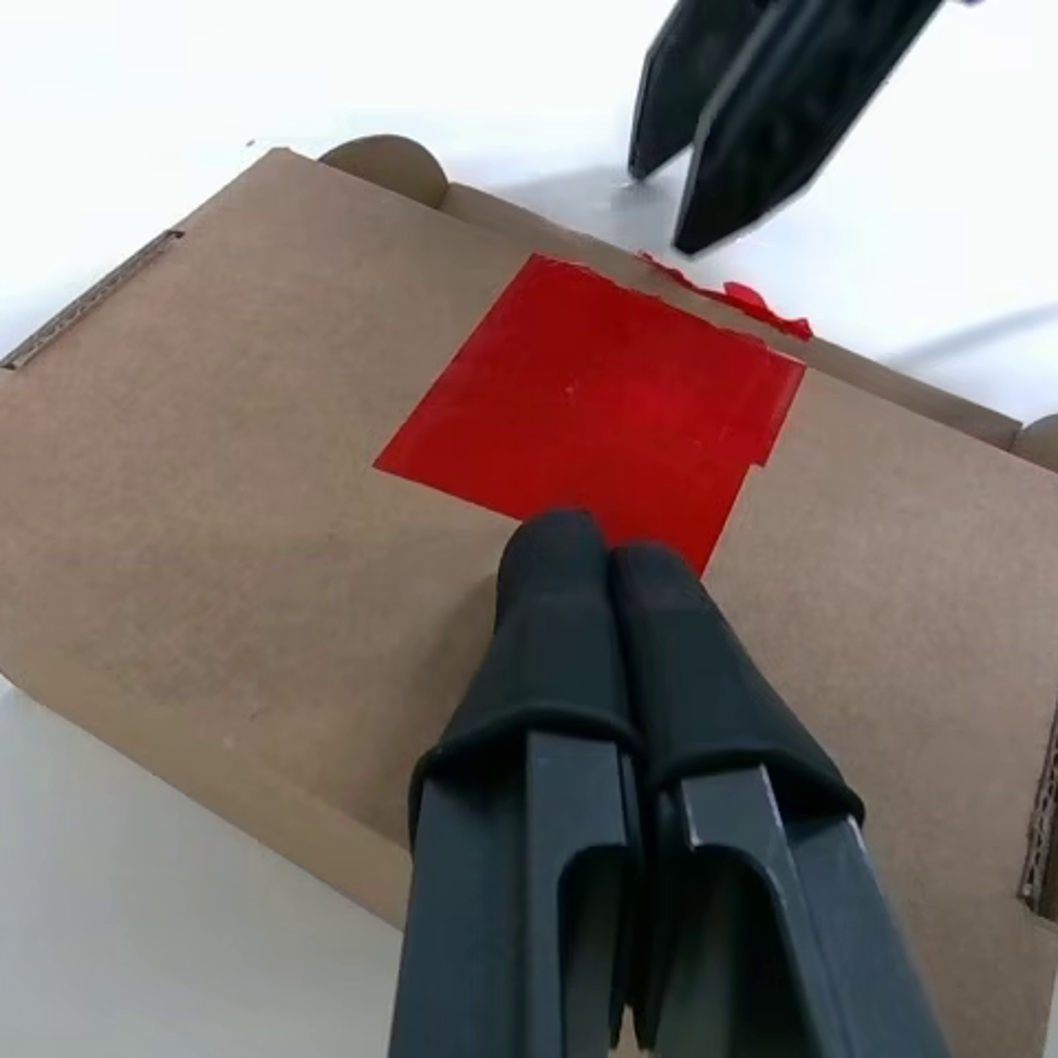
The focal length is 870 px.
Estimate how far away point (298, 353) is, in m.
0.125
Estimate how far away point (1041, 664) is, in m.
0.109
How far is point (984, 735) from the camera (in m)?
0.102
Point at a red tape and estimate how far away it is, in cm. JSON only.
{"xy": [596, 406], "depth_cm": 12.6}
